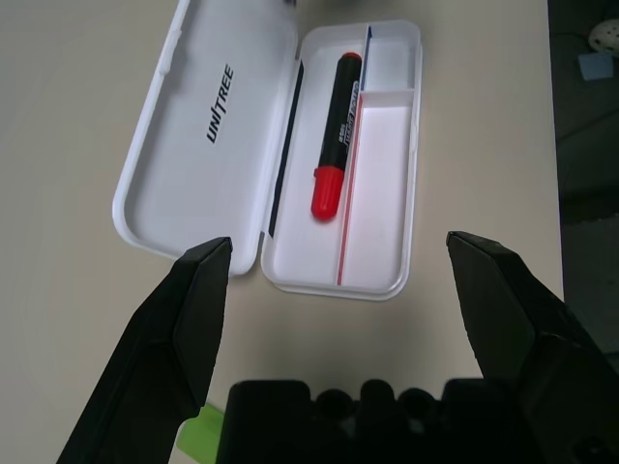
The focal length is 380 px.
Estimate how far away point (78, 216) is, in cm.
29.7
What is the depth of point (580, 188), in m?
0.394
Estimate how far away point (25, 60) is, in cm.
38.3
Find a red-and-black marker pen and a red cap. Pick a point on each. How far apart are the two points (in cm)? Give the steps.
Red-and-black marker pen: pixel (342, 110), depth ≈ 25.4 cm
Red cap: pixel (330, 178), depth ≈ 23.8 cm
Difference across the image ≈ 4.9 cm
Depth difference = 25.4 − 23.8 = 1.6 cm
Distance = √(difference across the image² + depth difference²) = √(4.9² + 1.6²) = 5.2 cm
